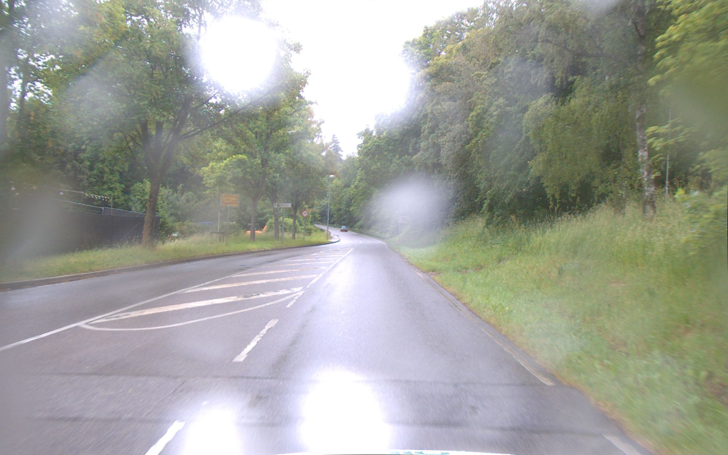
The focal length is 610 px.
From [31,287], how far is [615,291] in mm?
12216

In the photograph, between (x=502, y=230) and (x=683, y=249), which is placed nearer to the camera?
(x=683, y=249)

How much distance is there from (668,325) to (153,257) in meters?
17.4

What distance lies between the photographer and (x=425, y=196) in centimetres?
7100

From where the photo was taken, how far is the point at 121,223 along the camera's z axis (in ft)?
111

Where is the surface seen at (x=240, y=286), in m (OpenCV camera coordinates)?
(-3.10, 1.43, 14.72)

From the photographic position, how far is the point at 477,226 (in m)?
33.3

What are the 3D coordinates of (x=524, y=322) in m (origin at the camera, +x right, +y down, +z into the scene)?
(2.44, 1.48, 9.66)

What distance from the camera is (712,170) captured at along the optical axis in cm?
1079

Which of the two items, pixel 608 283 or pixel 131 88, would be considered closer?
pixel 608 283

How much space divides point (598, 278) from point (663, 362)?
6131mm

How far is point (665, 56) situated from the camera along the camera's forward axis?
30.2 feet

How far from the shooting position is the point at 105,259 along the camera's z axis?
64.1 feet

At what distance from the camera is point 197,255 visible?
2574 centimetres

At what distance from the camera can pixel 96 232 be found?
3084 centimetres

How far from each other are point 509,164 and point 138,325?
64.1 feet

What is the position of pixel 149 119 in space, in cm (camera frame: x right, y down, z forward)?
(-899, -405, 2498)

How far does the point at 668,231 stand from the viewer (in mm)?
13315

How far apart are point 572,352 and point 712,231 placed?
177 inches

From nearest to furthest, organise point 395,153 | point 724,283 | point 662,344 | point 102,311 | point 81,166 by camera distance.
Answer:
point 662,344 < point 724,283 < point 102,311 < point 395,153 < point 81,166

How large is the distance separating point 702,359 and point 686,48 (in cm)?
367

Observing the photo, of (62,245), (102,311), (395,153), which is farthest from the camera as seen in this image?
(395,153)
